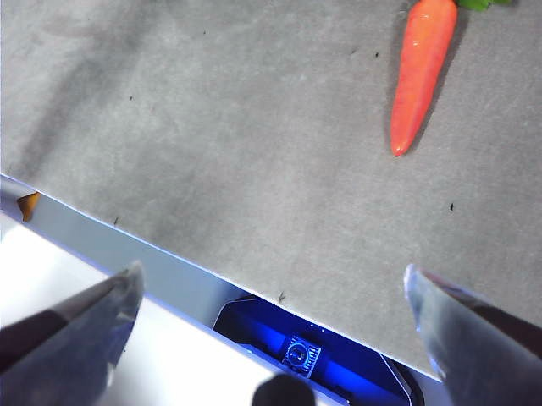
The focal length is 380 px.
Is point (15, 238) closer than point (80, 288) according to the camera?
No

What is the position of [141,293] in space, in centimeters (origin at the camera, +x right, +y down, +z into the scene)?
(-4.6, 3.1, 12.9)

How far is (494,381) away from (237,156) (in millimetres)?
334

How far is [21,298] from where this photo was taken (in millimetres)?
454

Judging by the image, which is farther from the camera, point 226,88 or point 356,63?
point 226,88

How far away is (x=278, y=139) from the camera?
38.6 centimetres

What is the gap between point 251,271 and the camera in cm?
36.0

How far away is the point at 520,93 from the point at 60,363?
359 mm

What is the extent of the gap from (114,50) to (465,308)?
1.780ft

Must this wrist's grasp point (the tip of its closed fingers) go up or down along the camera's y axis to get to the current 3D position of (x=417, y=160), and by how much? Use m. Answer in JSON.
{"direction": "up", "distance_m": 0.062}

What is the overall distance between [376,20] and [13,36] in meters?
0.580

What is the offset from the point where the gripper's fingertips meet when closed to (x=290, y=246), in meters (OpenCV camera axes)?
(0.011, 0.016, 0.218)

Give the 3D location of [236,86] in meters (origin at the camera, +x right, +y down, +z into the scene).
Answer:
(-0.045, -0.128, 0.422)

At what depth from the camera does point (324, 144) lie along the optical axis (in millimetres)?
366

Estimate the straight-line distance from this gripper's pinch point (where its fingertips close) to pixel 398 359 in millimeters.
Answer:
210

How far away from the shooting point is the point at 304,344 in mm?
898

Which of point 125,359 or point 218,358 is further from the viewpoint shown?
point 125,359

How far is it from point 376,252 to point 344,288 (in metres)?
0.041

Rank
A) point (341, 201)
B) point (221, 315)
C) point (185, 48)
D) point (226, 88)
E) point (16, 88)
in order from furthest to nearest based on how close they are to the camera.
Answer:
point (221, 315), point (16, 88), point (185, 48), point (226, 88), point (341, 201)

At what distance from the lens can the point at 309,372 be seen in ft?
2.876

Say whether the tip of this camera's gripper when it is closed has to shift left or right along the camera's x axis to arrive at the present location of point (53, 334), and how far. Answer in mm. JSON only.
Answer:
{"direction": "left", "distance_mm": 49}

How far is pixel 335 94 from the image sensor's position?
37.6 centimetres

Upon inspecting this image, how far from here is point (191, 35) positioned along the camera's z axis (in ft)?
1.539

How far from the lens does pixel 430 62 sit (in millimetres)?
321

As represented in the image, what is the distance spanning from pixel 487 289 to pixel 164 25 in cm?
46.6

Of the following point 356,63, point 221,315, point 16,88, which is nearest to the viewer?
point 356,63

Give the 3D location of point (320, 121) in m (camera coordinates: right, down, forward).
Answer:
(0.042, -0.079, 0.374)
